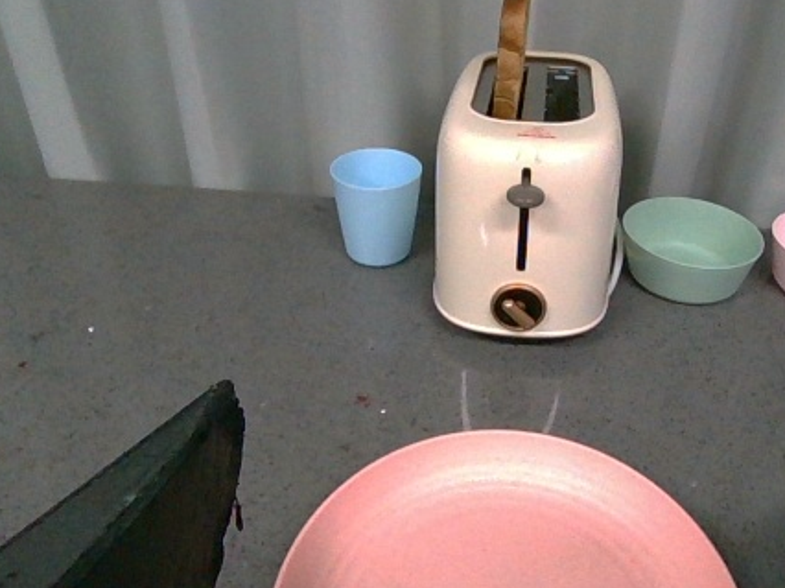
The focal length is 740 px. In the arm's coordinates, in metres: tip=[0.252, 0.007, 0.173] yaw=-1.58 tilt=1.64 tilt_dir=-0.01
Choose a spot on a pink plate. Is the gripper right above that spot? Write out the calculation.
Pink plate: at (505, 566)
Where the gripper would land: below the picture
Offset right in the picture ≈ 0.014 m
Offset up in the picture ≈ 0.198 m
Picture right, in the arm's axes = (cos(yaw), sin(yaw)) = (cos(-1.58), sin(-1.58)) = (-0.009, -1.000)
Picture up, in the arm's axes = (-sin(yaw), cos(yaw)) = (1.000, -0.009)
Move = offset right · picture right + offset up · picture up = 0.014 · (-0.009, -1.000) + 0.198 · (1.000, -0.009) = (0.198, -0.016) m
New position = tip + move = (0.252, 0.007) + (0.198, -0.016) = (0.450, -0.009) m
Distance to move = √(0.198² + (-0.016)²) = 0.199 m
Lined up (within 0.02 m)? 0.199 ≥ 0.02, so no
